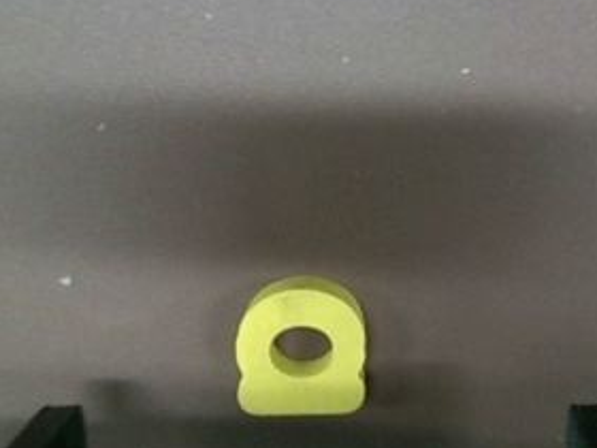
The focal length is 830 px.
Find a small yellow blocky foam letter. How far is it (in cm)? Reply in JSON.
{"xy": [280, 385], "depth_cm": 15.7}
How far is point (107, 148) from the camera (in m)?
0.156
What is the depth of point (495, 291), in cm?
16.4
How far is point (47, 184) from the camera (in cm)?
15.6
